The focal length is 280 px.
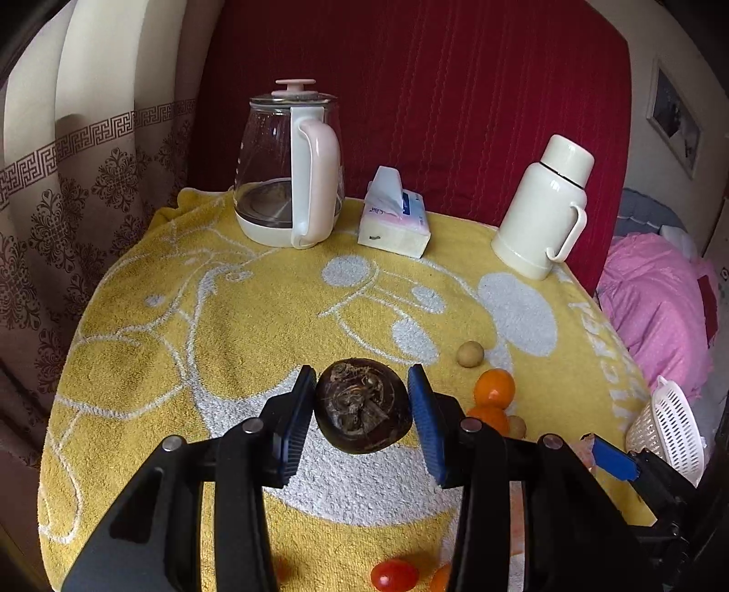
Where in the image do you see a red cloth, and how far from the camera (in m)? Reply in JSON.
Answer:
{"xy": [456, 91], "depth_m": 0.670}

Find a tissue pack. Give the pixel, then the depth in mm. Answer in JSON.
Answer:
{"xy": [394, 216], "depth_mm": 351}

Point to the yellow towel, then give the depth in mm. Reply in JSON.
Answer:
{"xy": [255, 292], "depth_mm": 271}

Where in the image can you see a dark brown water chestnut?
[363,405]

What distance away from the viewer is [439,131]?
0.738 meters

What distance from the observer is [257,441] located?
0.070 meters

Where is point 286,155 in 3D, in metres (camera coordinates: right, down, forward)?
(-0.081, -0.157, 0.268)

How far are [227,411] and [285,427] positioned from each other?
13.7 centimetres

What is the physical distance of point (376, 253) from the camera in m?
0.368

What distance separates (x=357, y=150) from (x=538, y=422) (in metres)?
0.817

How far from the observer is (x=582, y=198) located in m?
0.319

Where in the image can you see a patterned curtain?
[69, 182]

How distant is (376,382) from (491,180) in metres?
0.937

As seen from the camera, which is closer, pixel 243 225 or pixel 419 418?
pixel 419 418

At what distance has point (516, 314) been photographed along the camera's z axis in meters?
0.328

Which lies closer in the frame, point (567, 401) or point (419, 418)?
point (419, 418)

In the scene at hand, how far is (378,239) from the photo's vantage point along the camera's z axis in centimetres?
36.5

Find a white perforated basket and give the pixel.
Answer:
[670,428]

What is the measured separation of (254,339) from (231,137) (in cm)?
80.7

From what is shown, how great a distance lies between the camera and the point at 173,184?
0.626 m

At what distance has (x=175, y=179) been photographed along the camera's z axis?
25.26 inches

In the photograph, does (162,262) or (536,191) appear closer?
(162,262)

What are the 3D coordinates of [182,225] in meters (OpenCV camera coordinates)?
(-0.233, -0.097, 0.303)
